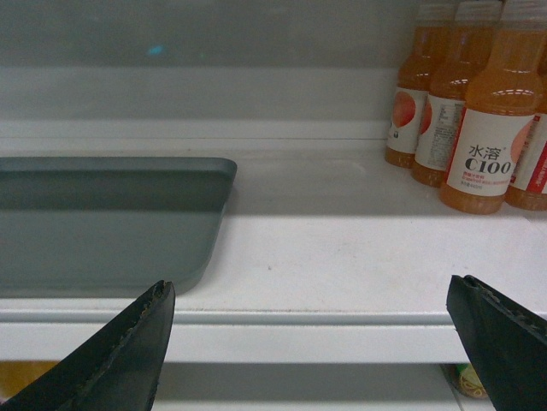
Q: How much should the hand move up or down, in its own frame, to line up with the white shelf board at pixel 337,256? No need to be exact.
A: down by 12 centimeters
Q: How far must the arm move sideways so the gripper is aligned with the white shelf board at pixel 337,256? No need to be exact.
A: right by 4 centimeters
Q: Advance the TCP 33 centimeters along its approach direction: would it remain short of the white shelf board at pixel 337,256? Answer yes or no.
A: no
